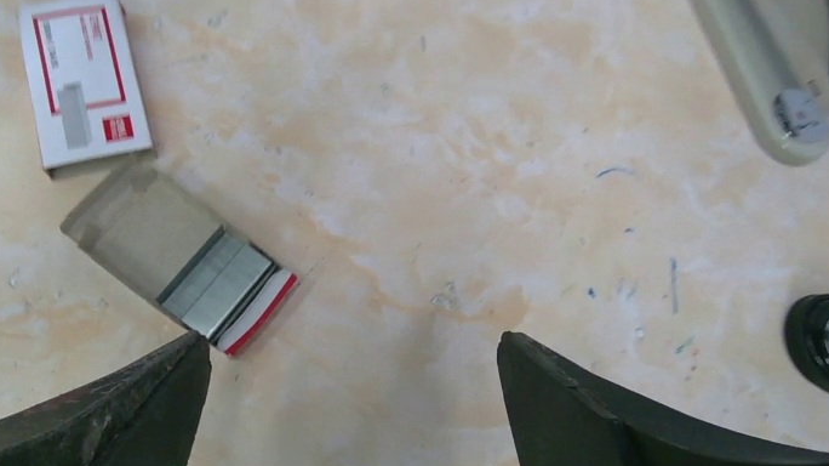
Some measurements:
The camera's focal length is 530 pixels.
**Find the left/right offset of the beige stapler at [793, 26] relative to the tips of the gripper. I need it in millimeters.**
191 mm to the right

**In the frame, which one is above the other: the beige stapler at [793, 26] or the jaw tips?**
the beige stapler at [793, 26]

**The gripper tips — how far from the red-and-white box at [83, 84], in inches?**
5.8 in

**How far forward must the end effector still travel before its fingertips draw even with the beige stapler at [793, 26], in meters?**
0.149 m

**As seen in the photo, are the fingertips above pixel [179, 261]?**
no

